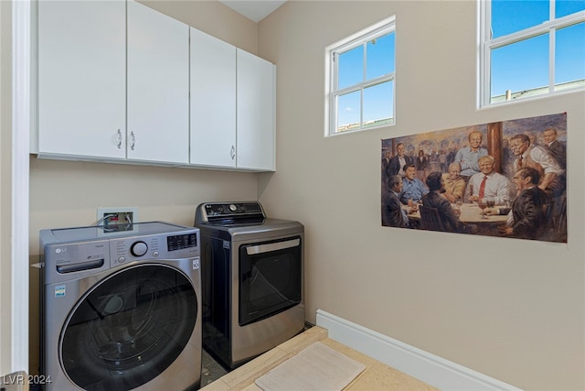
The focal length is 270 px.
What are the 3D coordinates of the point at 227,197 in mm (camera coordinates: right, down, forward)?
(-586, 16, 2422)

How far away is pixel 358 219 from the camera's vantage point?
6.15 ft

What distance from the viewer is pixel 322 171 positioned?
2.09 meters

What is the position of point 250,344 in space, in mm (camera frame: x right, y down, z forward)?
(-269, 963, 1746)

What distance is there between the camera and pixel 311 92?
2.16 metres

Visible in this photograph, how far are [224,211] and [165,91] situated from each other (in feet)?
3.10

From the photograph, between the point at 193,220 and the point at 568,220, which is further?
the point at 193,220

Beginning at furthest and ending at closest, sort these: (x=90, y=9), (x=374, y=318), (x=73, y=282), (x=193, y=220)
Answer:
(x=193, y=220) → (x=374, y=318) → (x=90, y=9) → (x=73, y=282)

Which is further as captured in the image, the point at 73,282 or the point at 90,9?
the point at 90,9

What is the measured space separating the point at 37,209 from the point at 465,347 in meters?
2.48

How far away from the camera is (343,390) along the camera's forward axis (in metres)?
1.51

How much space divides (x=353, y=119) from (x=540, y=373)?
1.73 meters

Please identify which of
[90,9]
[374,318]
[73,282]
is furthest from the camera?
[374,318]

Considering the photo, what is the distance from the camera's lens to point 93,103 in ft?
4.79

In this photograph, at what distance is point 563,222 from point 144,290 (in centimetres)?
197

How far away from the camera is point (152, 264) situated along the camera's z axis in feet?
4.42

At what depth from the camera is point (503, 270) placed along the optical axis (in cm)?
134

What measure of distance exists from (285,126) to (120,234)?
1519mm

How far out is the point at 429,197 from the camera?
156 centimetres

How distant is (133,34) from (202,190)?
1146 mm

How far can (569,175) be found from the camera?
1164 mm

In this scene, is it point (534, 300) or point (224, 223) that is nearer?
point (534, 300)

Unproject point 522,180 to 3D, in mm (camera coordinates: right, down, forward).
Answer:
(1080, -69, 1270)
